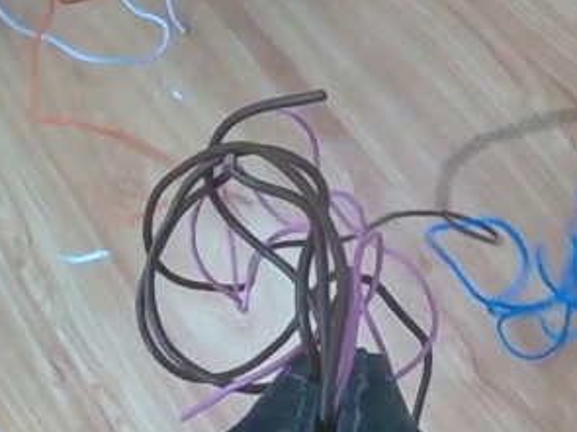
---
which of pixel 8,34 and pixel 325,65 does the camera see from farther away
Pixel 8,34.

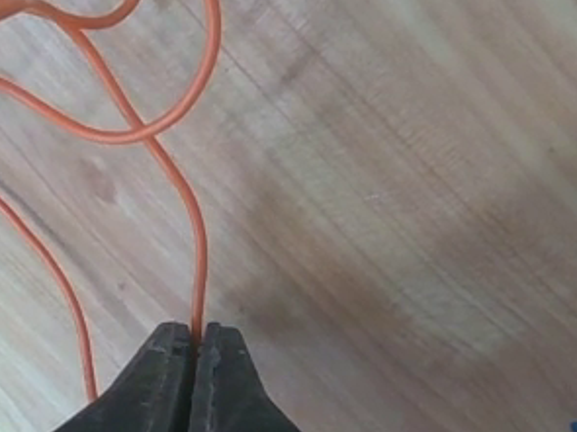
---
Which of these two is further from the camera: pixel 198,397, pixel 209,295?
Pixel 209,295.

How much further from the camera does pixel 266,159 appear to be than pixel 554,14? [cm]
2.2 centimeters.

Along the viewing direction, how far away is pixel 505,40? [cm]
12.1 centimeters.

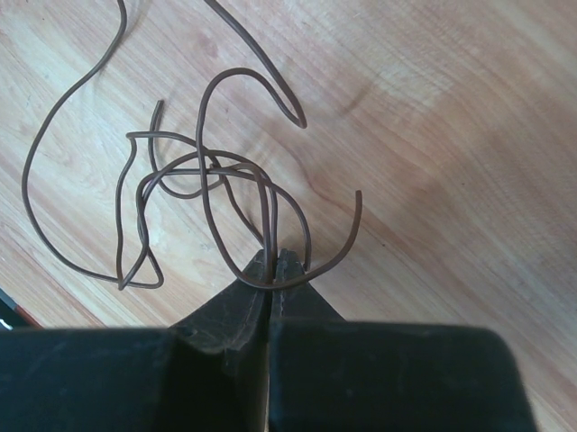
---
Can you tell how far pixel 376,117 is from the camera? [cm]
11.6 centimeters.

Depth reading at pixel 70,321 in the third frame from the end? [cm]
48.9 centimeters.

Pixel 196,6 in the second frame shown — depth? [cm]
13.2 centimeters.

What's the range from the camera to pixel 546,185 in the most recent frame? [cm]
10.5 centimeters.

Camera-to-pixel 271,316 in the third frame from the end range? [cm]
44.0 centimeters.

